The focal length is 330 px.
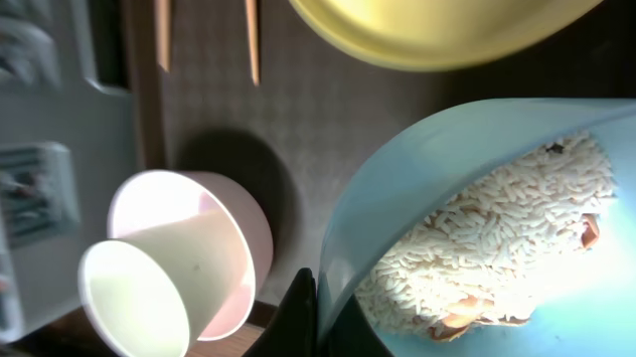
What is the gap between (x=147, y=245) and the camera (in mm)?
171

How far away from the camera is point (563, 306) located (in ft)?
0.395

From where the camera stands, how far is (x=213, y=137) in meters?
0.236

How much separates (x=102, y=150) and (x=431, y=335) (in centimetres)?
24.4

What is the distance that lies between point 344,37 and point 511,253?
0.429ft

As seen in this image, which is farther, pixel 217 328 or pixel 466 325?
pixel 217 328

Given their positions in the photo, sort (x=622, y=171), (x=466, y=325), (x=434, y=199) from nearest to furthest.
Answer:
(x=434, y=199) → (x=622, y=171) → (x=466, y=325)

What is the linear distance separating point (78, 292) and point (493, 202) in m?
0.277

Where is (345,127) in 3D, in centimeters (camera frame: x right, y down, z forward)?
(1.7, -3.1, 20.0)

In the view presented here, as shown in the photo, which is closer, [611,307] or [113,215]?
[611,307]

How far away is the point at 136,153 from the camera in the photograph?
0.850 feet

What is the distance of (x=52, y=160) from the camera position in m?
0.213

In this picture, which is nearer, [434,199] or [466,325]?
[434,199]

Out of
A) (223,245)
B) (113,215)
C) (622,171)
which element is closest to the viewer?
(622,171)

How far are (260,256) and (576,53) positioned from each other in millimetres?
199

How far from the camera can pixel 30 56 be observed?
0.192m

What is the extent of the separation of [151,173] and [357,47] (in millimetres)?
146

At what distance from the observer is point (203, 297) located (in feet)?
0.578

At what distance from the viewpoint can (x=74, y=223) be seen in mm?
228

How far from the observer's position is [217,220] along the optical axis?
21.7 centimetres

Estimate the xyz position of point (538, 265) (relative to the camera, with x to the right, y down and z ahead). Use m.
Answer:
(0.081, 0.032, 0.120)

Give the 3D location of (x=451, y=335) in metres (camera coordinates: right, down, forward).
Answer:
(0.052, 0.061, 0.128)

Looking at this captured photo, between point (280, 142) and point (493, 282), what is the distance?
147 millimetres
